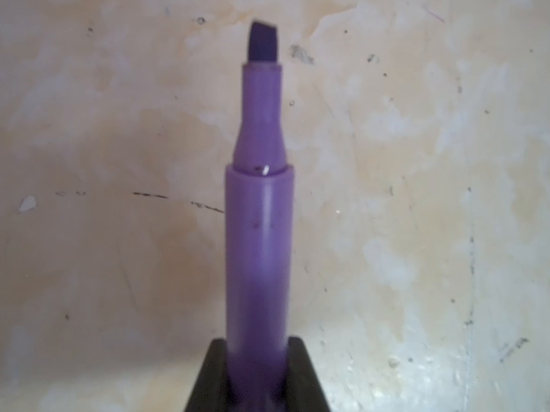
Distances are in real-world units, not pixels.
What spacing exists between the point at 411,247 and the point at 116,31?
15.3 cm

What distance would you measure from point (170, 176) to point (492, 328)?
0.15 metres

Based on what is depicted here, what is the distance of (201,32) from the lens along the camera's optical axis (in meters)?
0.13

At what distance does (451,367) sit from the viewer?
14.5 centimetres

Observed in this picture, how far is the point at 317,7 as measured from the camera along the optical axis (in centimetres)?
13.6

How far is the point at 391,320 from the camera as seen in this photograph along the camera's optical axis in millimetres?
141

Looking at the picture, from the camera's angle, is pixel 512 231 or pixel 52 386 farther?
pixel 512 231

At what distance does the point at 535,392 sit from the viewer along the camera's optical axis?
0.15 m

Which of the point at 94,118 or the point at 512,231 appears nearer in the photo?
the point at 94,118

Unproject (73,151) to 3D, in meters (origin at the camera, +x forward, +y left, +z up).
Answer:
(0.121, 0.083, 0.021)

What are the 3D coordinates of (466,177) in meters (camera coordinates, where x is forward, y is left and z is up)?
(0.146, -0.085, 0.013)

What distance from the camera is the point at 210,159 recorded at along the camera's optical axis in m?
0.13

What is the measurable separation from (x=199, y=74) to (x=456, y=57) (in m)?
0.12

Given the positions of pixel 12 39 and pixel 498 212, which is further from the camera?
pixel 498 212

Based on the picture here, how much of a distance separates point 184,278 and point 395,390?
0.10 metres

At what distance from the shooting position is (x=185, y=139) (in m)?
0.13

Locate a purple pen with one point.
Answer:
(259,241)

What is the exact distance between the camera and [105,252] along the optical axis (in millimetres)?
123
